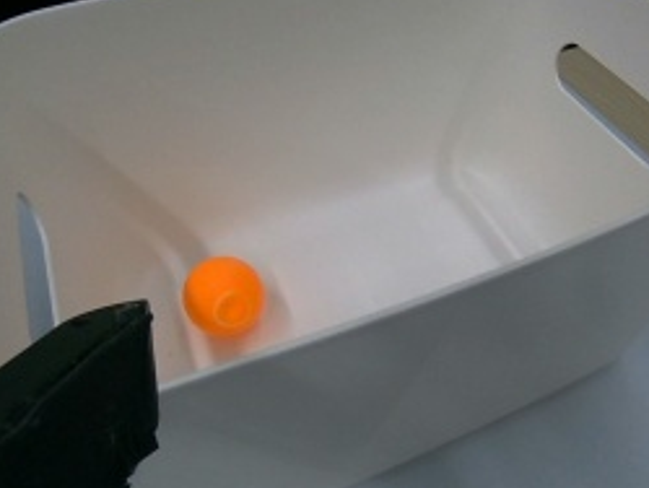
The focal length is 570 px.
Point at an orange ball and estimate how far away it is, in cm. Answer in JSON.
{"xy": [224, 294], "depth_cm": 28.6}
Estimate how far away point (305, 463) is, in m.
0.196
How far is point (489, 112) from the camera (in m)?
0.334
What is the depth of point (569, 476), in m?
0.257
